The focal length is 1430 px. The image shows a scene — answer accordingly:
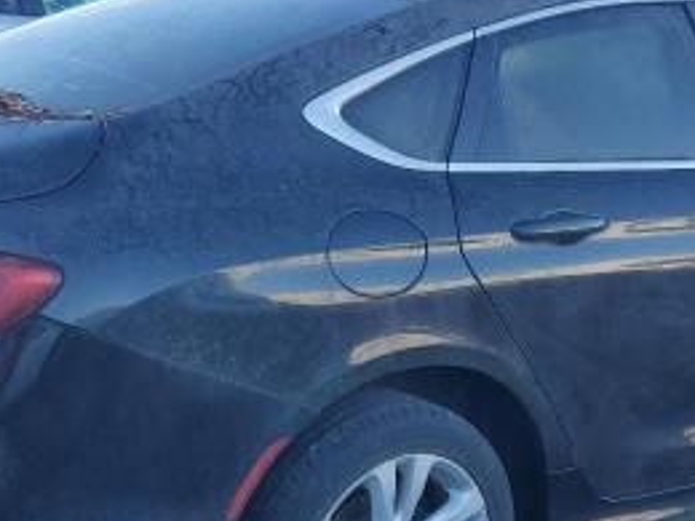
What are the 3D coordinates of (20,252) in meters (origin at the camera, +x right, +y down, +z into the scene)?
(-0.59, -0.01, 2.60)

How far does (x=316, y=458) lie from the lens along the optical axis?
2904 millimetres

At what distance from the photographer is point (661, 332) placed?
3477 millimetres

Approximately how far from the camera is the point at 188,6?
145 inches

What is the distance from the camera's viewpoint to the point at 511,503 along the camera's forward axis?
130 inches

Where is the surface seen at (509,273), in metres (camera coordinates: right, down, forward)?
(0.36, 0.03, 3.17)

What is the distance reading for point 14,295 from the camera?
2.58m

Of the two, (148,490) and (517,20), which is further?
(517,20)

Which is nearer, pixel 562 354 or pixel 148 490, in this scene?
pixel 148 490

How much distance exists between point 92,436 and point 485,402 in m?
1.03

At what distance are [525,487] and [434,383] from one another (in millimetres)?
418

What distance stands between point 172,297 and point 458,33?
3.40 feet

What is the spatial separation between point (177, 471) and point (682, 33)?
6.18ft

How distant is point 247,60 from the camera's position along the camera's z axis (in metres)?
3.14

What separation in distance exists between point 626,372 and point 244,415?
1080 millimetres

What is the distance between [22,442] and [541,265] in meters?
1.26

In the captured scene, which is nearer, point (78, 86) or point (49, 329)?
point (49, 329)

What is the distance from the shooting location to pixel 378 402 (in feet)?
9.93

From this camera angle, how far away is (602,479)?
11.3 feet

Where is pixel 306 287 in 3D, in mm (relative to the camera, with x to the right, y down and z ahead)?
(-82, 54, 2865)

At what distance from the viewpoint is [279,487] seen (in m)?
2.88
